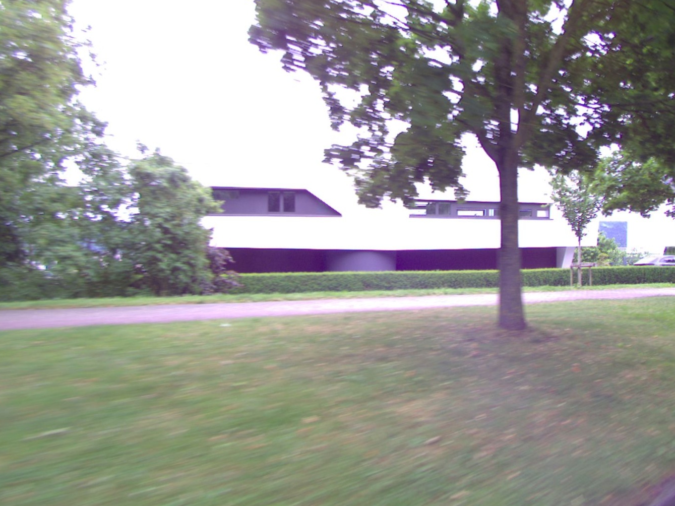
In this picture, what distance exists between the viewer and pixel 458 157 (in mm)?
8197

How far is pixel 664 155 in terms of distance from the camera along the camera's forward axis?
7.26m

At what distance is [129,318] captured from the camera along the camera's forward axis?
9.53 m

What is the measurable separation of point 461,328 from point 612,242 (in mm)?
42477

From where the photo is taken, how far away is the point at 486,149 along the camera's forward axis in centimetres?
675

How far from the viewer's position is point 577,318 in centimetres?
790

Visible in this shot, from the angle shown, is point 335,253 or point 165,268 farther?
point 335,253

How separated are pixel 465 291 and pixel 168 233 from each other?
31.4 ft

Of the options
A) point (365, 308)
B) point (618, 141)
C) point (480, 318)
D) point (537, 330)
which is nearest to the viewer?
point (537, 330)

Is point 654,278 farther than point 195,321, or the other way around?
point 654,278

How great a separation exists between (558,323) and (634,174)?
921 centimetres

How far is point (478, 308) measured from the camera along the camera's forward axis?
411 inches

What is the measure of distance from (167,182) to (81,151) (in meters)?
2.64

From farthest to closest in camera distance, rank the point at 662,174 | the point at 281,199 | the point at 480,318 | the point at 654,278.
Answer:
the point at 281,199, the point at 654,278, the point at 662,174, the point at 480,318

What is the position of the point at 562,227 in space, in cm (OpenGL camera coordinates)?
(1462, 160, -3120)

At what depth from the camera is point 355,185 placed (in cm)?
946

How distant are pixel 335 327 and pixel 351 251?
22.3m

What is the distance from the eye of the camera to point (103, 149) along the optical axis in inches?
647

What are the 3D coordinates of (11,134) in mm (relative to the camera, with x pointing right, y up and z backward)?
(-12885, 4539, -21290)

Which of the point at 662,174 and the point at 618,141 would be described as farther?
the point at 662,174

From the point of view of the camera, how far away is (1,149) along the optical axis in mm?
21050

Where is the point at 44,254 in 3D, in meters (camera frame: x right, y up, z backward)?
(-7.71, -0.03, -14.09)

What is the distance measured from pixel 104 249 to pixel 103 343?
481 inches
